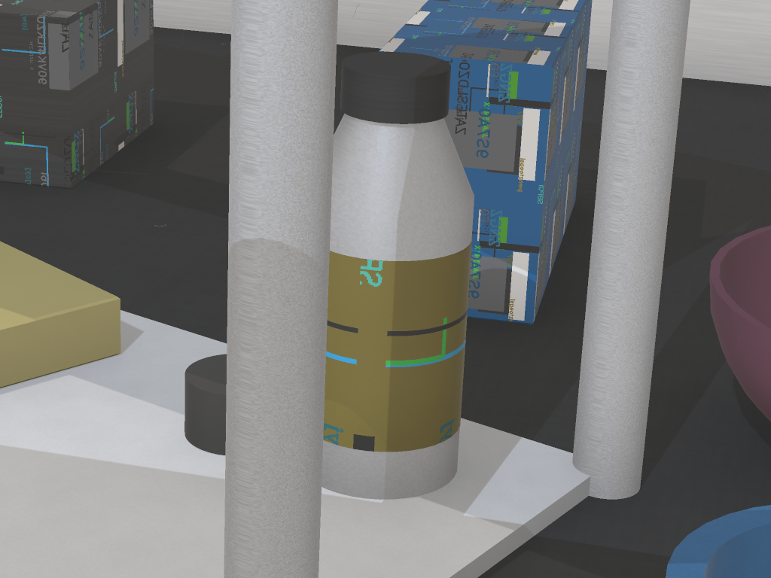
### Give me the range from the camera to the bottle at column 395, row 281.
(1) 0.482 m
(2) 0.941 m
1

### How far is it from the bottle at column 395, row 281 over to pixel column 638, row 470?
(1) 0.066 m
(2) 0.102 m
(3) 0.043 m
(4) 0.158 m
2

### How distant is pixel column 406, row 156 from pixel column 443, row 414?
(1) 0.077 m
(2) 0.052 m
(3) 0.114 m
(4) 0.168 m
1

### Please report the distance between the lens and pixel column 443, row 414.
(1) 0.314 m
(2) 0.504 m
2

### Which one is less deep in the scene, pixel column 518, row 441 or pixel column 169, row 304?
(1) pixel column 169, row 304
(2) pixel column 518, row 441
2

### From the camera, how far is pixel column 406, row 156?
(1) 0.477 m
(2) 1.037 m
1

